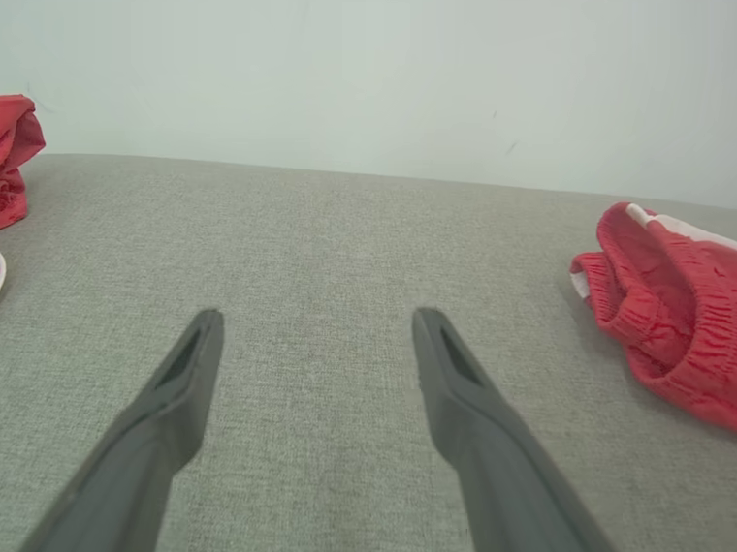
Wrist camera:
1. Give me the depth of the spot at pixel (568, 328). In cm, please. Just the number.
27.4
2. I want to know how far the spot at pixel (479, 23) is from the spot at pixel (541, 88). In cm, please. Just the number.
10.8
3. Camera distance of the spot at pixel (541, 88) (cm)? Just the number.
59.5
4. Seen from the camera, which is farther off, the spot at pixel (262, 93) or the spot at pixel (710, 281)?
spot at pixel (262, 93)
5. Depth reading at the spot at pixel (149, 189) (cm)? Just the number.
37.6
6. Please tell me the depth of the spot at pixel (479, 23) as seen from the camera. In cm, please. Just the number.
55.4
7. Under 10 cm from the camera, the spot at pixel (308, 439)? Return a boolean.
False
